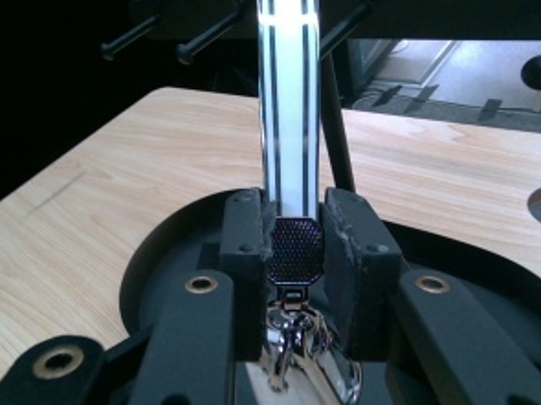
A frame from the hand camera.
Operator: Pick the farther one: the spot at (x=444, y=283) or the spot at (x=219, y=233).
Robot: It's the spot at (x=219, y=233).
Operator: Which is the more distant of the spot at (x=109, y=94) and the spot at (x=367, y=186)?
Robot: The spot at (x=109, y=94) is deeper.
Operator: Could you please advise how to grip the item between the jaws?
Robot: Gently, by the black textured piece
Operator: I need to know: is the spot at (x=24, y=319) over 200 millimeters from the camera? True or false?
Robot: True
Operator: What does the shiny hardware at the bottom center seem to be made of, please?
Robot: Polished, silver-colored metal
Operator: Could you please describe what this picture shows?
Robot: A dark gripper's jaws are positioned around a pale striped strip with a black textured piece and shiny metal hardware, above a rounded black tray on a light wood-look table.
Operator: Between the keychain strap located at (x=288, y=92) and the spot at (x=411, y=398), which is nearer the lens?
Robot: It's the spot at (x=411, y=398).
